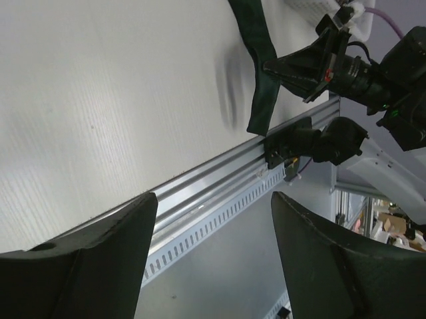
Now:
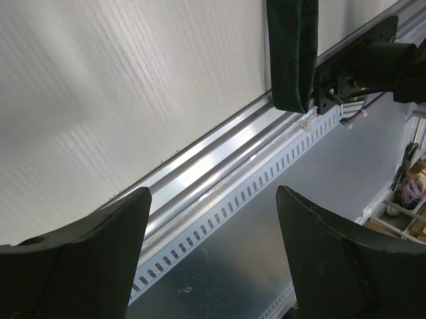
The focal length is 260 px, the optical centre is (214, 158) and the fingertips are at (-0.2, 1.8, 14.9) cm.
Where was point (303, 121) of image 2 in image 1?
[259, 171]
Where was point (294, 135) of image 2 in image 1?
[254, 180]
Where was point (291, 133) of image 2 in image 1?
[251, 178]
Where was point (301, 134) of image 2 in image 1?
[258, 180]
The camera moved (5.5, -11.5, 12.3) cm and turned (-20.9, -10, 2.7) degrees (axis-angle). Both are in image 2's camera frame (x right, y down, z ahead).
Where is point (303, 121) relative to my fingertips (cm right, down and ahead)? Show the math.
Match in image 1: (259, 171)
Lens distortion: small
With the camera's turn undone = (259, 171) rotated by (20.9, 10, -2.7) degrees = (310, 68)
Parallax in y = 68 - 121 = -53 px
Pixels from centre = 68 - 158 = -90 px
Depth = (focal length * move down - pixels from centre * move ahead) / parallax = (260 * (-11.5) - (-90) * 12.3) / (-53) = (-2990 - (-1107)) / (-53) = -1883 / (-53) = 35.5 cm
Right of the camera ≈ 12.3 cm
Down from the camera ≈ -4.9 cm
Offset = (right, down, depth) - fingertips = (12.3, -4.9, 35.5) - (-0.2, 1.8, 14.9) = (12.5, -6.7, 20.6) cm
Between the fingers? no
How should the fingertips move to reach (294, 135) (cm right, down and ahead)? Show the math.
Match in image 1: (254, 180)
Lens distortion: small
With the camera's turn undone = (254, 180) rotated by (20.9, 10, -2.7) degrees = (304, 78)
Parallax in y = 78 - 135 = -57 px
Pixels from centre = 78 - 158 = -80 px
Depth = (focal length * move down - pixels from centre * move ahead) / parallax = (260 * (-11.5) - (-80) * 12.3) / (-57) = (-2990 - (-984)) / (-57) = -2006 / (-57) = 35.2 cm
Right of the camera = (x - centre x) * depth / focal length = (294 - 214) * 35.2 / 260 = 10.8 cm
Down from the camera = (y - centre y) * depth / focal length = (135 - 158) * 35.2 / 260 = -3.1 cm
Offset = (right, down, depth) - fingertips = (10.8, -3.1, 35.2) - (-0.2, 1.8, 14.9) = (11.0, -4.9, 20.3) cm
Between the fingers? no
